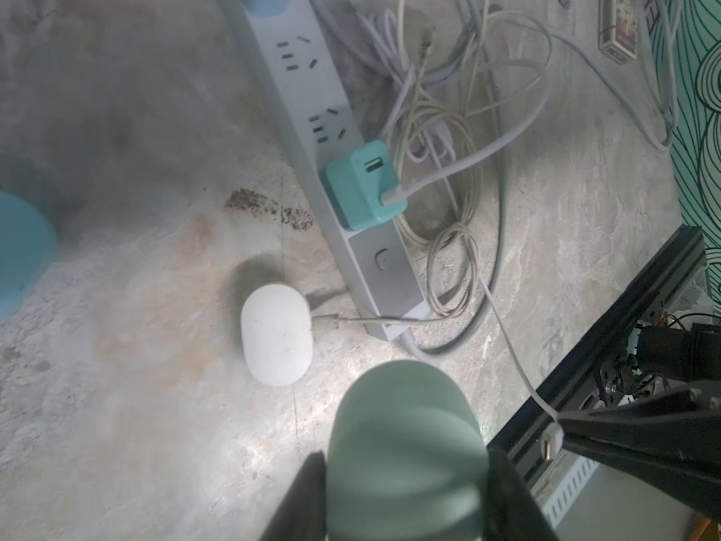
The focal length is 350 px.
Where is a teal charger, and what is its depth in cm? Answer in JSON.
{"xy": [362, 174], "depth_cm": 18.9}
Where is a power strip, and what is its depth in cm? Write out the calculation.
Position in the image: (283, 44)
Edge pixels: (285, 149), (355, 119)
Size in the image = √((355 − 285)² + (149 − 119)²) = 76 px
Actual size ≈ 5.0 cm
Distance = focal length × actual size / size in the image = 350 × 5.0 / 76 = 23.0 cm
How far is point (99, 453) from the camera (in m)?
0.188
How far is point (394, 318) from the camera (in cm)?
25.1
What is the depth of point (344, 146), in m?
0.231
